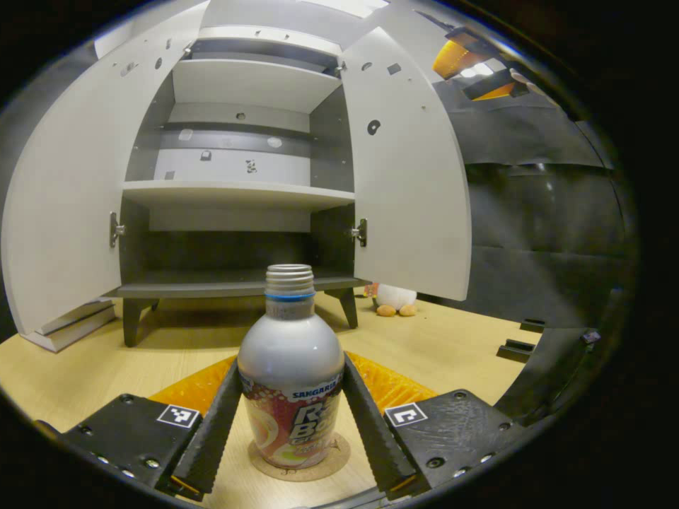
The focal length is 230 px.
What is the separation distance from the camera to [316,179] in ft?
2.10

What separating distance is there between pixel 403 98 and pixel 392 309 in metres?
0.55

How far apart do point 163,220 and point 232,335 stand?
14.42 inches

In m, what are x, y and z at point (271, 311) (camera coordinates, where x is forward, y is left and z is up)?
(0.106, 0.033, -0.033)

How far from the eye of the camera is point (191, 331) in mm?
371

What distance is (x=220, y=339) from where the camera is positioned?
1.205 ft

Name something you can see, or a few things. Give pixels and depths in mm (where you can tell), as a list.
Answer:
- pale wooden worktop (451, 346): 397 mm
- round brown cork coaster (331, 461)

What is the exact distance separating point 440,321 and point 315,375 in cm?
55.3

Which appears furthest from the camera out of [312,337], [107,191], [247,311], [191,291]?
[247,311]

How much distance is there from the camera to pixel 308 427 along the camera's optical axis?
9.2cm

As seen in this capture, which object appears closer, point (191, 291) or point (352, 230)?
point (191, 291)

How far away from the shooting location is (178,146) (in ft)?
1.49

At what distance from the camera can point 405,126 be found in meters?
0.32

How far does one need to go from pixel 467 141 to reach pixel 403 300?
2.993ft

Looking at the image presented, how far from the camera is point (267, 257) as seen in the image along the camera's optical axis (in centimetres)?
60.3

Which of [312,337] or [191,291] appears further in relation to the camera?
[191,291]

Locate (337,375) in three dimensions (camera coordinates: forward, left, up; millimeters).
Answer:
(103, -2, -72)

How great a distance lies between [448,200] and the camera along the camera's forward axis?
27.9 centimetres
